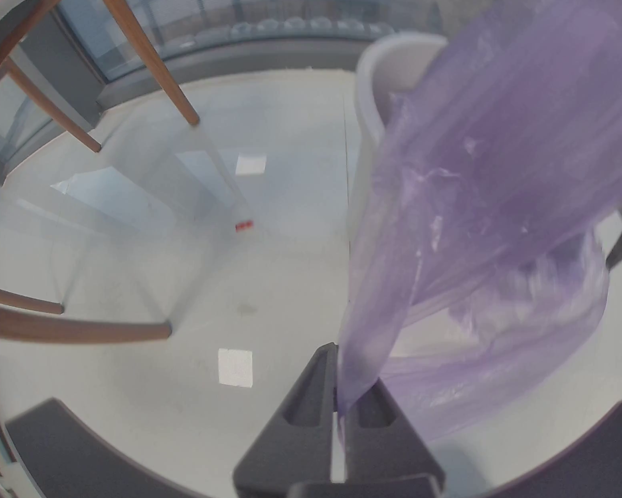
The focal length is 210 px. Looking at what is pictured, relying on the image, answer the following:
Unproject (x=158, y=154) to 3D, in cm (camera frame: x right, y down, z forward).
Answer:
(-33.4, -19.7, 36.9)

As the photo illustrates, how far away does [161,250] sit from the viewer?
0.329m

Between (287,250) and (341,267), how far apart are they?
8.7 centimetres

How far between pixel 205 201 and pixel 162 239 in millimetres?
105

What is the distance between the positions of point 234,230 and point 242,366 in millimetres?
214

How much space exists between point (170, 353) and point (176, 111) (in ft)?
1.689

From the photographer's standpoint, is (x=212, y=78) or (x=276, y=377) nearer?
(x=276, y=377)

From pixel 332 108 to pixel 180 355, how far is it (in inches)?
21.16

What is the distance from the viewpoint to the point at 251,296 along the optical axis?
310 mm

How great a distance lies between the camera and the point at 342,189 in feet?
1.108

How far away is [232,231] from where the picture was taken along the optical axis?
33.0 cm

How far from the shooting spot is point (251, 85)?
39.7 cm

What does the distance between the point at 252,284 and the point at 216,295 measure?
6.3 centimetres

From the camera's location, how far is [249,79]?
1.320 ft

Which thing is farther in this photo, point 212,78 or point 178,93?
point 212,78

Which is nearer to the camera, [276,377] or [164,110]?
[276,377]

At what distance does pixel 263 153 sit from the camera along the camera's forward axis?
35.6 cm

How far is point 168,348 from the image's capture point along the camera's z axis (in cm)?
29.6

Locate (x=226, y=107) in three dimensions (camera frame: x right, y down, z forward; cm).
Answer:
(-19.3, -30.8, 38.6)

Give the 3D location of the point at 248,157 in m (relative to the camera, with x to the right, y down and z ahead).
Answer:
(-0.117, -0.165, 0.355)

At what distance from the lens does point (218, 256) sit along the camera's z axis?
0.324 meters
